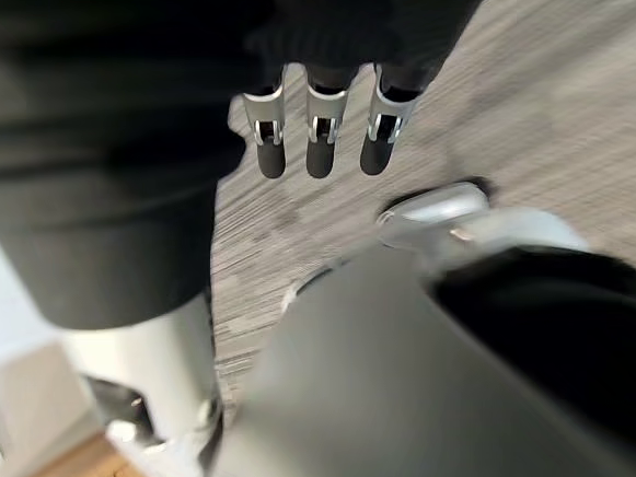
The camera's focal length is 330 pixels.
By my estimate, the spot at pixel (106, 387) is 2.6 in from the camera.
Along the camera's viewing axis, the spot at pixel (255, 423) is 3.4 in out.
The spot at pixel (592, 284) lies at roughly 3.1 in from the camera.
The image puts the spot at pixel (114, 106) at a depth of 1.8 in.
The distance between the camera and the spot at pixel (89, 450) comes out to 34.5 in.
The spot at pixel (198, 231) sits 2.6 in from the camera.
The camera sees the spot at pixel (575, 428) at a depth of 2.0 in.
